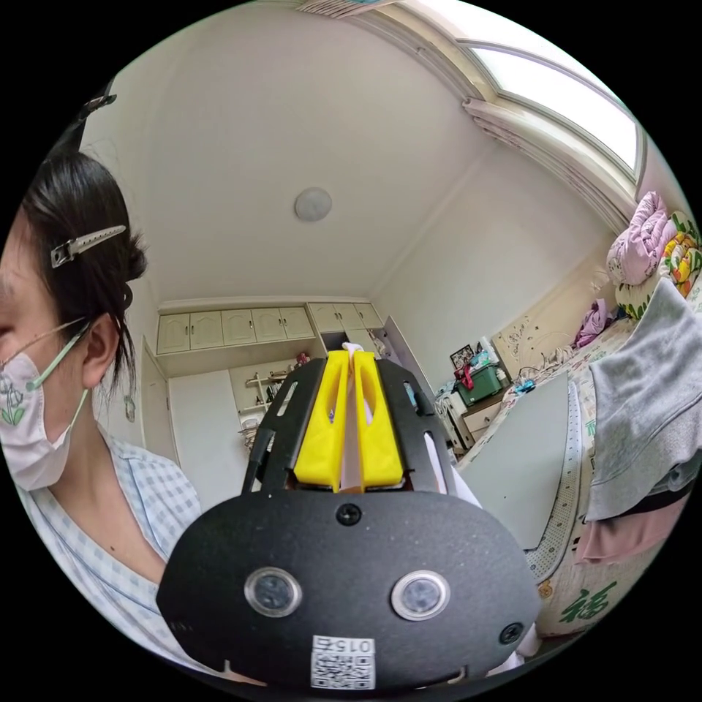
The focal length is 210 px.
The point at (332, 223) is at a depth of 9.6 ft.
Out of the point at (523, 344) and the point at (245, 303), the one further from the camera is the point at (245, 303).
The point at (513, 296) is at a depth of 8.5 ft.
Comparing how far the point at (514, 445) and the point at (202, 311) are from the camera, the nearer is the point at (514, 445).
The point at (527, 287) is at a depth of 7.8 ft.
